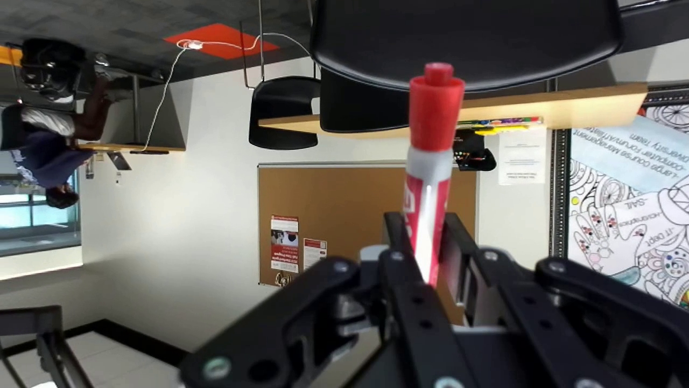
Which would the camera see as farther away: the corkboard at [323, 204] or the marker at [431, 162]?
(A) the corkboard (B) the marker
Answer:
A
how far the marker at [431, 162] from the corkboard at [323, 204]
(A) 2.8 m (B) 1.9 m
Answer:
A
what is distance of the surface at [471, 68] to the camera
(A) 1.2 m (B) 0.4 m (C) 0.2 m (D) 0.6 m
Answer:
D
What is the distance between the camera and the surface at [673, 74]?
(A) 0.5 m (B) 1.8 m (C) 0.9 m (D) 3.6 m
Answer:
B
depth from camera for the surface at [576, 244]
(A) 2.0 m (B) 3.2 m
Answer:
A
